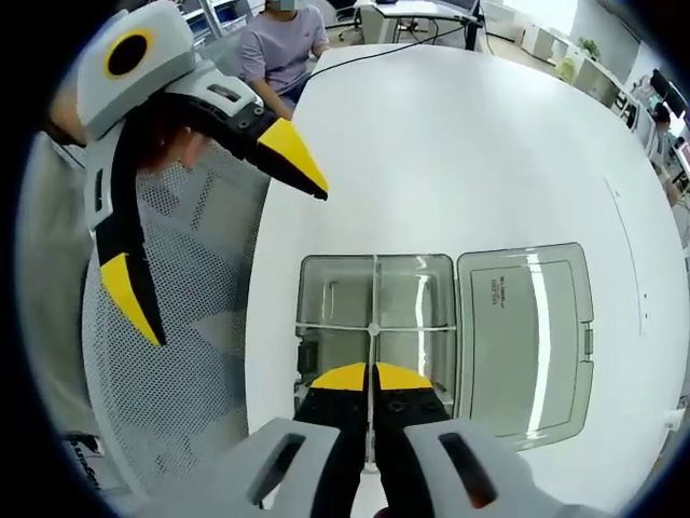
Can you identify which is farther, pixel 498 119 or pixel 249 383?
pixel 498 119

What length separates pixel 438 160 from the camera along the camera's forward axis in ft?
0.809

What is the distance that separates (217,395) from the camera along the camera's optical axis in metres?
0.184

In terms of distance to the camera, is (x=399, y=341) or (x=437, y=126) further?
(x=437, y=126)

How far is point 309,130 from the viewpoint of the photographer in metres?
0.290

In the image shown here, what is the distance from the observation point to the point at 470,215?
0.220 metres

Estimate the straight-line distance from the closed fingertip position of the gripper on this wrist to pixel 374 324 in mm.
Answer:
68

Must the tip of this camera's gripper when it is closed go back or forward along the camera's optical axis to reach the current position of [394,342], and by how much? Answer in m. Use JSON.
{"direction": "forward", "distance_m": 0.062}

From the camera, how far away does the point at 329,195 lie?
9.71 inches

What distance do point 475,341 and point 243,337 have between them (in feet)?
0.797

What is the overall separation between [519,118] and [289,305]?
0.458 metres

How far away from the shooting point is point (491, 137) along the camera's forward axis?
0.253 metres

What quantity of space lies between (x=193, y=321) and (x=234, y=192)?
0.156 meters

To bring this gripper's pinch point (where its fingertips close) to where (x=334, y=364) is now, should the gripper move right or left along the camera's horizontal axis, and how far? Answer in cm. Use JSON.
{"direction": "left", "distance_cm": 3.6}

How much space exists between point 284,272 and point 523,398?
0.817ft

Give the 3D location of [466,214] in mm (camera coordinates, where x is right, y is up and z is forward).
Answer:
(111, 51, 221)

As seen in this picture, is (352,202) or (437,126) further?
(437,126)

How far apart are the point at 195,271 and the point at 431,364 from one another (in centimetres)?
25.3

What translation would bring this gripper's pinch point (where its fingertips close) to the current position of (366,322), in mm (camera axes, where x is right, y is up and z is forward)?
(-7, 1, 71)

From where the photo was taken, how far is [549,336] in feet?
0.408

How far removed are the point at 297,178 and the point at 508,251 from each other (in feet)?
0.514

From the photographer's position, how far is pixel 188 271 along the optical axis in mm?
189

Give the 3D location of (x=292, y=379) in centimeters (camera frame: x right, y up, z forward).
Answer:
(-6.6, -11.3, 19.0)

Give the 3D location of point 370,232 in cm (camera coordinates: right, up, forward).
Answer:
(0.9, 2.9, 22.7)

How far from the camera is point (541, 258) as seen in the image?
0.140m
